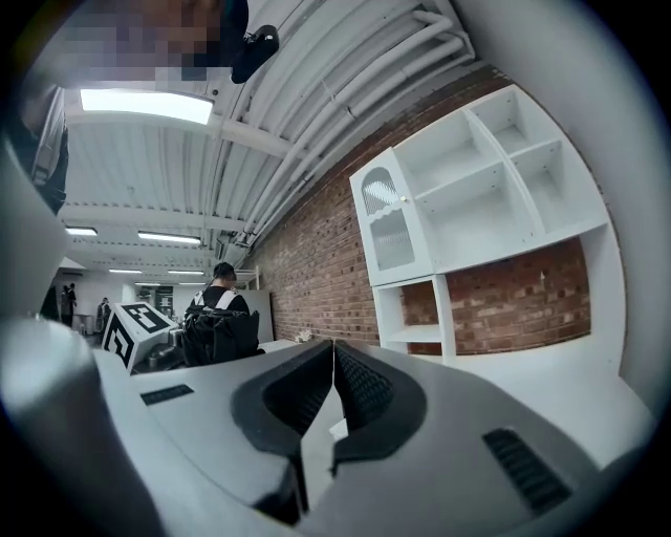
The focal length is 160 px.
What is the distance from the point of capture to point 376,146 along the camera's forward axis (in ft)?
3.579

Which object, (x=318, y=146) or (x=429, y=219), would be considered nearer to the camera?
(x=429, y=219)

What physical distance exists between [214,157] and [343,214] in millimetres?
1653

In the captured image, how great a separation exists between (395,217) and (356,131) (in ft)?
3.275

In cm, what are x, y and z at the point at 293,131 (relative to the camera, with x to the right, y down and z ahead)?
(-46.4, -138.4, 132.2)

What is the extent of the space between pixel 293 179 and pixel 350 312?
1.432 metres

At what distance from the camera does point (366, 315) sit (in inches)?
44.44

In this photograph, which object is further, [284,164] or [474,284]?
[284,164]

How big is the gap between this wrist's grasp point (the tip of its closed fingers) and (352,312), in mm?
1167

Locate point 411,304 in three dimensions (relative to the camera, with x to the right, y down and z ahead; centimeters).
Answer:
(44.2, 23.7, 88.6)

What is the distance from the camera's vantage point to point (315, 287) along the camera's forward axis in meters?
1.592

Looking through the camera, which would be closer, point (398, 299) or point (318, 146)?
point (398, 299)

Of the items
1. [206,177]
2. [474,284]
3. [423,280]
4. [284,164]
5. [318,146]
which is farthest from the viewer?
[206,177]

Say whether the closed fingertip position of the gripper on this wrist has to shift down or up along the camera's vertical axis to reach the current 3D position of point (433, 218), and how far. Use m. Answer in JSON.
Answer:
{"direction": "up", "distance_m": 0.296}

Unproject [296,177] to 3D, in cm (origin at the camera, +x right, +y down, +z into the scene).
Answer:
(-43.5, -91.4, 150.6)

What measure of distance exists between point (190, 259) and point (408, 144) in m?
5.230

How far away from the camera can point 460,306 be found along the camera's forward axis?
0.688m

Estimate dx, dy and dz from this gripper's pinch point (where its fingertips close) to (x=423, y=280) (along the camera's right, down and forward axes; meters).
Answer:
(0.337, 0.007, 0.463)

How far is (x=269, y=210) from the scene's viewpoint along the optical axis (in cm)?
196.8

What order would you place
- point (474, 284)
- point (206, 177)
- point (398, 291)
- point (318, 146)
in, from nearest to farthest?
point (474, 284) → point (398, 291) → point (318, 146) → point (206, 177)

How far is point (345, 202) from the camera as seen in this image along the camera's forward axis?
132.8cm

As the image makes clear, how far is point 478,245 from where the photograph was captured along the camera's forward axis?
0.590m

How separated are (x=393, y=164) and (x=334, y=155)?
953 mm

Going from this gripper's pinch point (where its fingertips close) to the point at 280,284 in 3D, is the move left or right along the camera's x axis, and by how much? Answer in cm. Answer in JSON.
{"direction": "left", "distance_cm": 82.1}

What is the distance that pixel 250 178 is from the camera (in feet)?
5.920

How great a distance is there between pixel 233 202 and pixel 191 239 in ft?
3.450

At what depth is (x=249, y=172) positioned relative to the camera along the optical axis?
170.3cm
